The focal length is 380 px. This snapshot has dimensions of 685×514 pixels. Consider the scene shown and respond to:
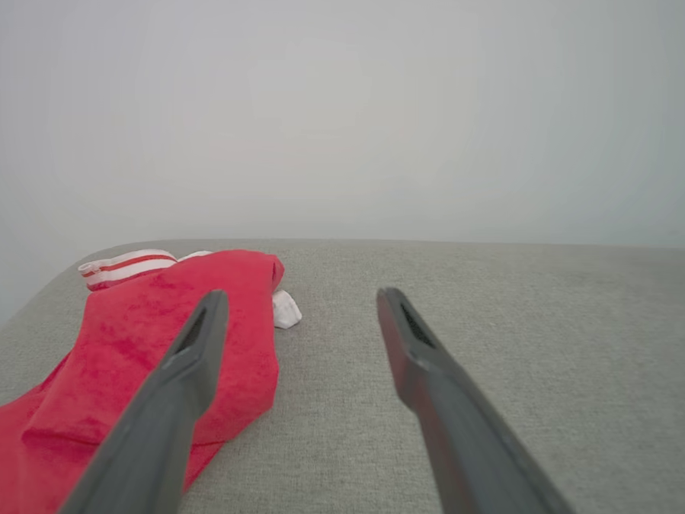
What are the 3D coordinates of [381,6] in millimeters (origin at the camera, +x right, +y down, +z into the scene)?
(47, -306, 451)

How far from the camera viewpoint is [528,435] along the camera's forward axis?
0.241 metres

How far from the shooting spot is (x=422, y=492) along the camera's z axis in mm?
211

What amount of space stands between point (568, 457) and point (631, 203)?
1.819 ft

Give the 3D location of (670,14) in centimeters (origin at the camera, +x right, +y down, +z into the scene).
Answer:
(42.6, -31.4, 49.3)

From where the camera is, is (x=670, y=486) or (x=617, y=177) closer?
(x=670, y=486)

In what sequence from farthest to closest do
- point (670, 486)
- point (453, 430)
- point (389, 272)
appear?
point (389, 272) > point (670, 486) > point (453, 430)

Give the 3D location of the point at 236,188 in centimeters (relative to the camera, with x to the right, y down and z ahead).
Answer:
(-16.0, -10.3, 55.2)

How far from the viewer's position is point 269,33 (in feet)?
1.479

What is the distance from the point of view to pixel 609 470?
225 millimetres

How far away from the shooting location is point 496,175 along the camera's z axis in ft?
1.907

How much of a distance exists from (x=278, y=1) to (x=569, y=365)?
0.479m

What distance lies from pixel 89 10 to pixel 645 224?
879 millimetres

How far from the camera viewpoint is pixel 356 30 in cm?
46.0

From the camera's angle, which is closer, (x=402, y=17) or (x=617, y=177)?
(x=402, y=17)

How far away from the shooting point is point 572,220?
2.081 ft

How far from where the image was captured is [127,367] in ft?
0.668

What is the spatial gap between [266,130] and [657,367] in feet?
1.564

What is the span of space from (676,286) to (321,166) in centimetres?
41.8

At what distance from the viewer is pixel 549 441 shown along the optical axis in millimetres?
239

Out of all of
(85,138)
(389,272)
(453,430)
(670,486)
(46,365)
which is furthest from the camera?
(85,138)

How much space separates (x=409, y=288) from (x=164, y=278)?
226mm

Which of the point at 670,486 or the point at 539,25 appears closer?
the point at 670,486
